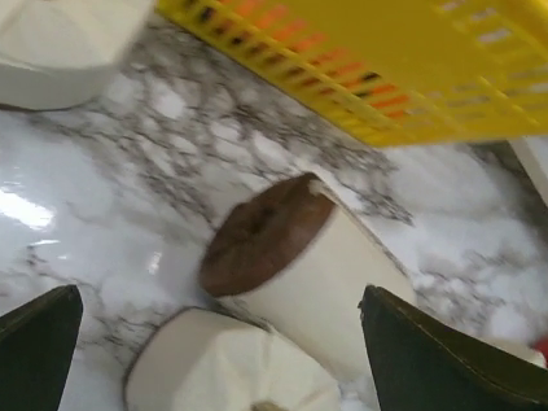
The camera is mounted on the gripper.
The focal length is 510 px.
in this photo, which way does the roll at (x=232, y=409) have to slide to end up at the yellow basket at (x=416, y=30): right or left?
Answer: Right
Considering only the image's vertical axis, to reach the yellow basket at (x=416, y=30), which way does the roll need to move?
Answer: Up
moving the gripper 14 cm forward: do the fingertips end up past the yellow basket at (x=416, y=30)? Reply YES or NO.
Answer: NO
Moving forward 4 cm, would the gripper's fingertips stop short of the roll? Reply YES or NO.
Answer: NO
